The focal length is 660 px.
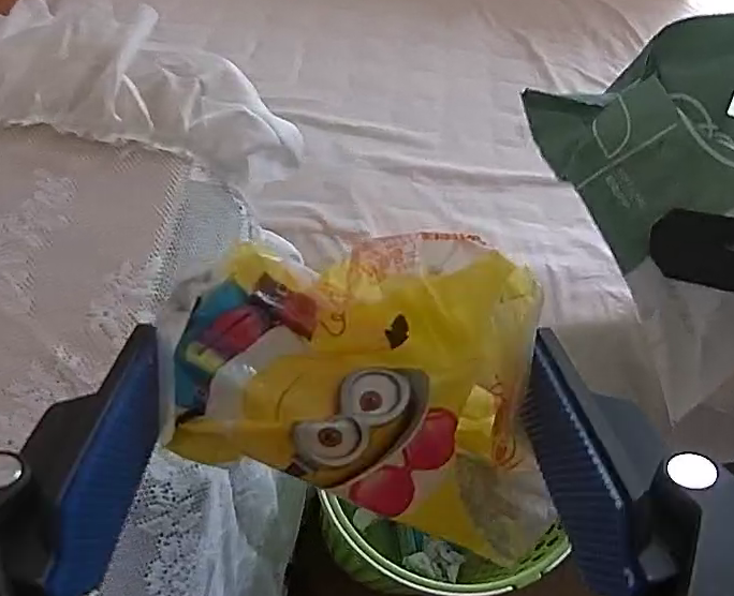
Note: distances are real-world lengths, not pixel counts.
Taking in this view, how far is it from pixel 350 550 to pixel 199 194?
1.128ft

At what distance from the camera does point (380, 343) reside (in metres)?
0.105

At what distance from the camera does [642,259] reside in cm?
16.4

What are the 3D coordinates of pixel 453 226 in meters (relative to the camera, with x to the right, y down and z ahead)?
(0.097, -0.079, 0.735)

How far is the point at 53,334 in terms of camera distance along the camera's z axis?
0.263 metres

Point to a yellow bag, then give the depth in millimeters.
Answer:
(354, 399), 105 millimeters

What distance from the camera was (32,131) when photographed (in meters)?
0.315

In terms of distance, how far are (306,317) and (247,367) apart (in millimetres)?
13

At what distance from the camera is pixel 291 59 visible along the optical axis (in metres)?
0.841

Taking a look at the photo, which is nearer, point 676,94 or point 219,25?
point 676,94

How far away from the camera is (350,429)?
10.5 centimetres

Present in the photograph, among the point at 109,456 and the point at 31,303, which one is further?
the point at 31,303

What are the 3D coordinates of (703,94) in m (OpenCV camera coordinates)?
(0.093, -0.052, 0.159)

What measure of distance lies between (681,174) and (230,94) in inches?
10.36

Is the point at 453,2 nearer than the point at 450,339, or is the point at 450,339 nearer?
the point at 450,339

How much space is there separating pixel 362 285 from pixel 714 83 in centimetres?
12.5

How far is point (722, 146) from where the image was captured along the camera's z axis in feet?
0.500

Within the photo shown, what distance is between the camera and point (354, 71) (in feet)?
2.784
